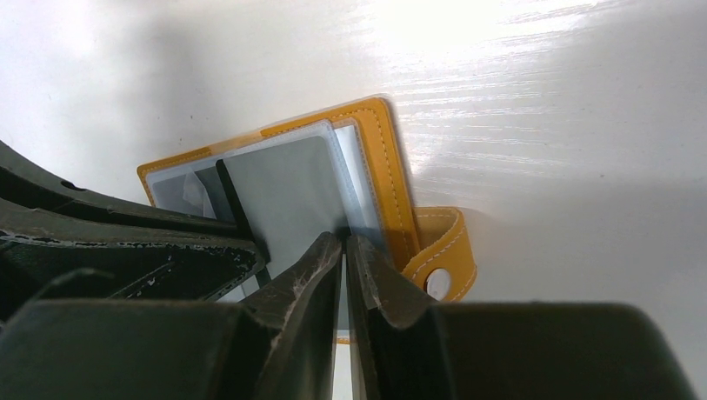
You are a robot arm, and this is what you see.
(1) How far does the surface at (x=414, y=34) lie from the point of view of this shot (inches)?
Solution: ~4.7 inches
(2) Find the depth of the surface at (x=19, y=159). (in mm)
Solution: ~145 millimetres
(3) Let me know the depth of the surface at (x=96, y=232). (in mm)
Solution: ~134 millimetres
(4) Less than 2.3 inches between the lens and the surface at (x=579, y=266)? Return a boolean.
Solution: False
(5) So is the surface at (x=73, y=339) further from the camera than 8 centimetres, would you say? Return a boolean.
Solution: False
